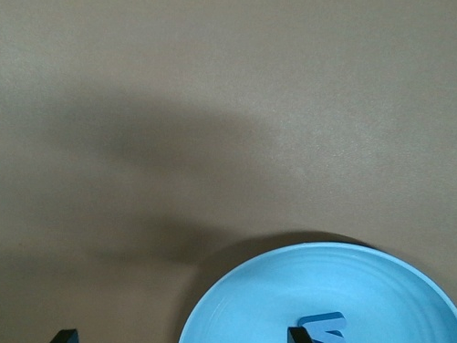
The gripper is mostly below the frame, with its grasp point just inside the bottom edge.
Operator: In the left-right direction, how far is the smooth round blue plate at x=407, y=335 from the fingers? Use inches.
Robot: 5.9 in to the right.
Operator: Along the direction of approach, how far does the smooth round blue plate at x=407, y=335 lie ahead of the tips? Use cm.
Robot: 7.4 cm.
